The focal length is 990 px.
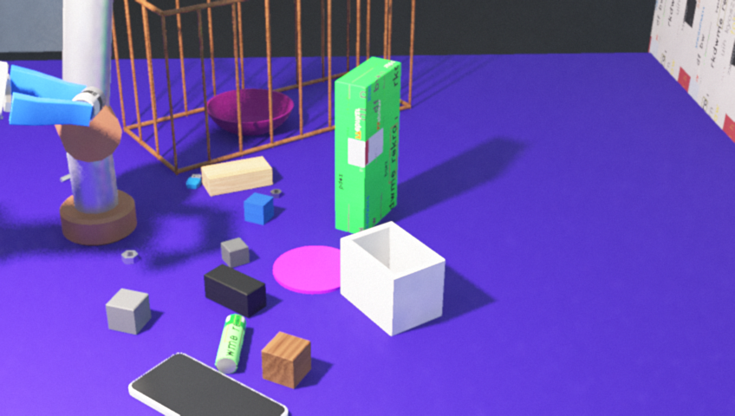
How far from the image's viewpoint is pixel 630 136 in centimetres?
143.6

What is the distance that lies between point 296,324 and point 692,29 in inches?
35.19

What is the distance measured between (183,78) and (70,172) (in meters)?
0.35

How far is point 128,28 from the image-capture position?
130.3 centimetres

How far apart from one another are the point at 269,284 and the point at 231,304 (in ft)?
0.20

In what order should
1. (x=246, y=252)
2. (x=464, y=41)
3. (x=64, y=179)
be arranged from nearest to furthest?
(x=246, y=252) → (x=64, y=179) → (x=464, y=41)

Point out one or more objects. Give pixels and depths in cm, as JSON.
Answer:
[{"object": "cube", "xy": [258, 208], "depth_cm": 118.9}]

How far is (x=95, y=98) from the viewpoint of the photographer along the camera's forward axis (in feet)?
3.14

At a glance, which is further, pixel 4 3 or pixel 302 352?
pixel 4 3

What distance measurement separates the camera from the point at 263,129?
139.2 centimetres

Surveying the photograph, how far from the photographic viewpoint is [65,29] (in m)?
1.05

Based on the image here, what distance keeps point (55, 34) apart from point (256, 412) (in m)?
2.97

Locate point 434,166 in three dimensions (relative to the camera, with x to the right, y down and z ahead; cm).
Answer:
(9.1, -5.6, 134.1)

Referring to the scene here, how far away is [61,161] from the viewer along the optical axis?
1.34 metres

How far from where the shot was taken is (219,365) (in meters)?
0.94

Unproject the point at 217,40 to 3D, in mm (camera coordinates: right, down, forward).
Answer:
(-563, -632, 3730)

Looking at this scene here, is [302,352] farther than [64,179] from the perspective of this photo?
No

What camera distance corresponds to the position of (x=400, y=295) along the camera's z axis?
987 millimetres
